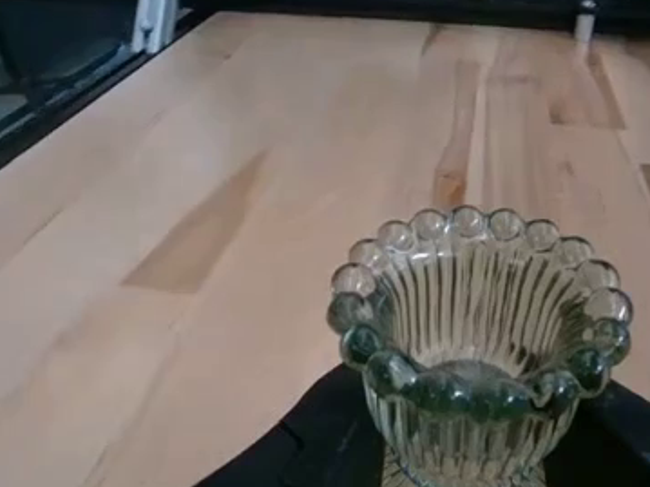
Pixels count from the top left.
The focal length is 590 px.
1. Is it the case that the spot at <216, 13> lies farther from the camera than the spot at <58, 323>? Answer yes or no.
Yes
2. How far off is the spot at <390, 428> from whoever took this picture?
7.8 centimetres
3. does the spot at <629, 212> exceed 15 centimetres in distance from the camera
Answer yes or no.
Yes
